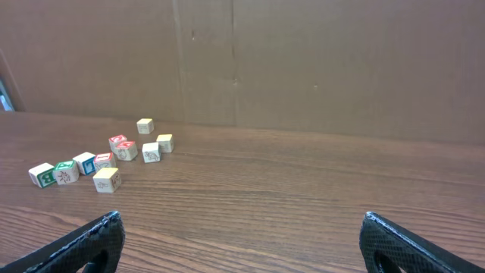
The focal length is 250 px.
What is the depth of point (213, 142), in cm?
57.6
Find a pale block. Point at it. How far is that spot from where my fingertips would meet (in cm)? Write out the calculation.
Where the fingertips would meet: at (239, 225), depth ≈ 9.5 cm
Pale block: at (107, 178), depth ≈ 40.0 cm
Ahead = object depth − fingertip depth = 40.0 − 9.5 = 30.5 cm
Right of the fingertips ≈ -21.8 cm
Down from the fingertips ≈ 3.6 cm
Distance = √(ahead² + right² + down²) = √(30.5² + (-21.8)² + 3.6²) = 37.7 cm
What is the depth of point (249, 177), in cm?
44.4
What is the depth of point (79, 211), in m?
0.373
